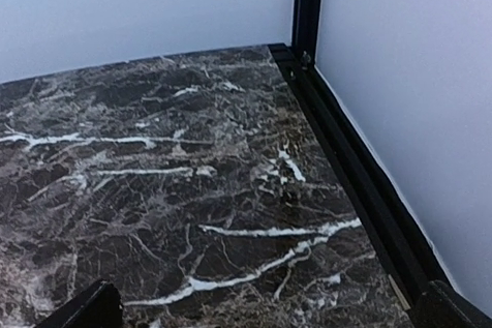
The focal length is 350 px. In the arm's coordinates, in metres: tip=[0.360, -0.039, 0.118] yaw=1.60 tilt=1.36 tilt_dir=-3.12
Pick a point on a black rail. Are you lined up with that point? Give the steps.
Black rail: pixel (362, 177)
Where the gripper would land, going straight down: below the image
Offset right in the image ~ 0.087 m
Offset up in the image ~ 0.179 m
Image right, in the arm's axes = (cos(yaw), sin(yaw)) = (cos(1.60), sin(1.60)) = (-0.029, 1.000)
Image up, in the arm's axes = (-sin(yaw), cos(yaw)) = (-1.000, -0.029)
Move = offset right * image right + offset up * image up = 0.087 * (-0.029, 1.000) + 0.179 * (-1.000, -0.029) = (-0.182, 0.082) m
New position = tip + move = (0.360, -0.039) + (-0.182, 0.082) = (0.178, 0.043) m
Length of the move = sqrt((-0.182)**2 + 0.082**2) = 0.200 m
Lined up (within 0.02 m)? 0.200 >= 0.02, so no
